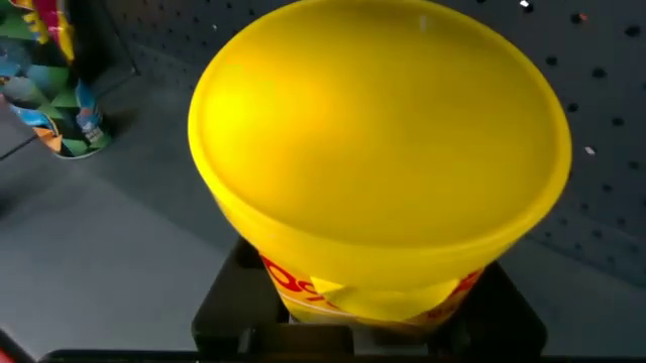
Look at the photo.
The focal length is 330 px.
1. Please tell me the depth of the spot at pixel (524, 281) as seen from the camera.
10.7 inches
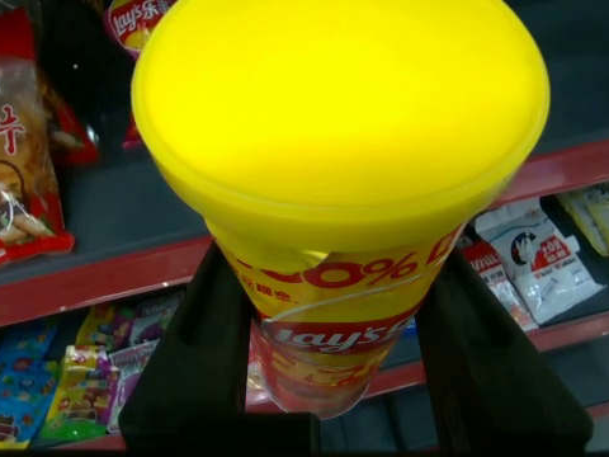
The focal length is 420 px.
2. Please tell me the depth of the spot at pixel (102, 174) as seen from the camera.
18.1 inches
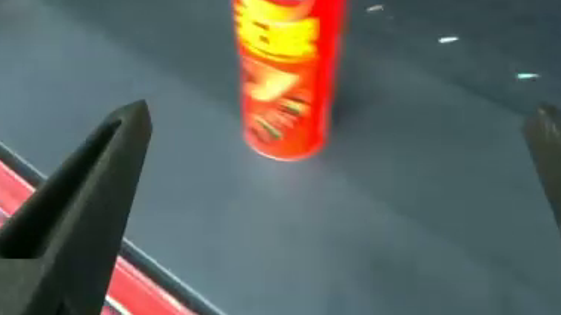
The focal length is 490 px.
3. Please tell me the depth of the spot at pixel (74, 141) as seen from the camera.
14.7 inches
